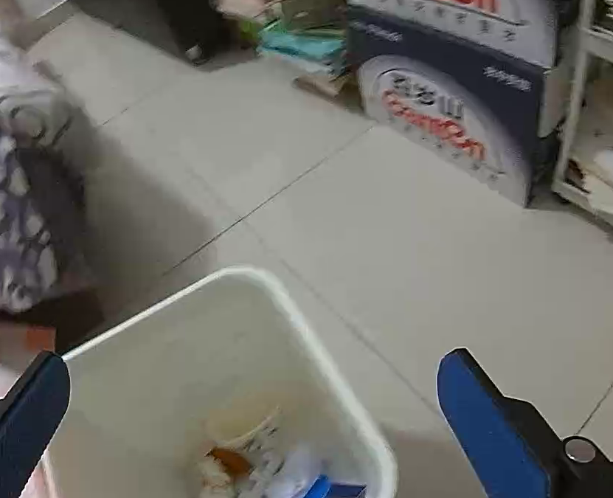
the surface at (335, 420) / the surface at (163, 119) distance: 84.5 cm
viewer distance to the surface at (38, 164): 50.8 cm
the surface at (335, 420) depth: 45.6 cm
